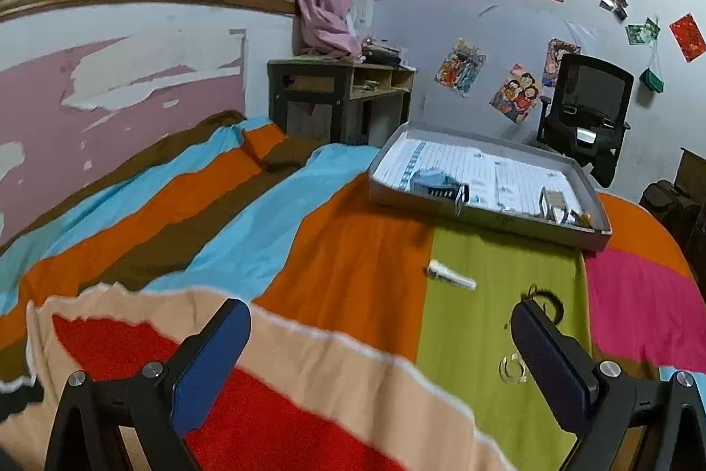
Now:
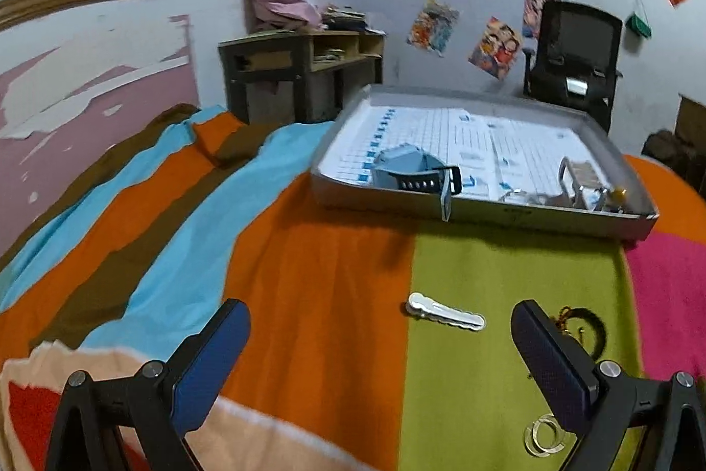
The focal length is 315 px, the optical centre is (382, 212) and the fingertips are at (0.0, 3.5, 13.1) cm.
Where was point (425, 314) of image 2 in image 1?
[438, 276]
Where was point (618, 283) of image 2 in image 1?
[577, 278]
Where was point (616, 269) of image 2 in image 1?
[577, 268]
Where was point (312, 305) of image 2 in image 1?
[362, 263]
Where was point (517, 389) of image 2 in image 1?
[496, 334]
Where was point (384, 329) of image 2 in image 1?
[411, 283]
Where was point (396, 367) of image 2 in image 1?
[418, 304]
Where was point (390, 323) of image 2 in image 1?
[415, 279]
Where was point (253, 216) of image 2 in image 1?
[314, 206]
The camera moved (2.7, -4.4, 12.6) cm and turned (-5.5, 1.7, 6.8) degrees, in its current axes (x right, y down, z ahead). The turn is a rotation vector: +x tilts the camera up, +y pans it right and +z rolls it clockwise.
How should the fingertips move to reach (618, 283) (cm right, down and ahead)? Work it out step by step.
In image 1: (577, 278)
Lens distortion: too large to triangulate
Depth by eye ~ 22.5 cm
Right of the camera ~ 21.8 cm
Down from the camera ~ 6.5 cm
From the fingertips = (right, down, depth) - fingertips = (21.8, 6.5, 22.5) - (0.0, 3.5, 13.1) = (21.8, 3.0, 9.4) cm
Between the fingers? no
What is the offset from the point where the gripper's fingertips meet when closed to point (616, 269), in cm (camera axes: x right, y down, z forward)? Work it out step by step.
In image 1: (577, 268)
Lens distortion: too large to triangulate
Depth by eye ~ 23.2 cm
Right of the camera ~ 22.1 cm
Down from the camera ~ 5.3 cm
From the fingertips = (right, down, depth) - fingertips = (22.1, 5.3, 23.2) - (0.0, 3.5, 13.1) = (22.1, 1.8, 10.1) cm
Between the fingers? no
